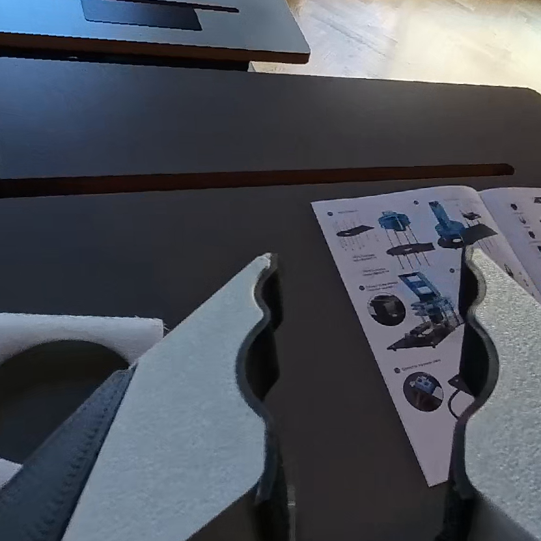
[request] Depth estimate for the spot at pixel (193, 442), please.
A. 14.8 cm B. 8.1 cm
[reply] B
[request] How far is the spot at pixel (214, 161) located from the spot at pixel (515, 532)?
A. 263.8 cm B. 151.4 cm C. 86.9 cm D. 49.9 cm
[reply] D
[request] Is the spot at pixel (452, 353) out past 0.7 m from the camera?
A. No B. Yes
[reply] A
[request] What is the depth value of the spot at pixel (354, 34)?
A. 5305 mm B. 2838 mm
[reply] B
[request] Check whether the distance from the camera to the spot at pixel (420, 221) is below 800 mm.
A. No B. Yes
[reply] B
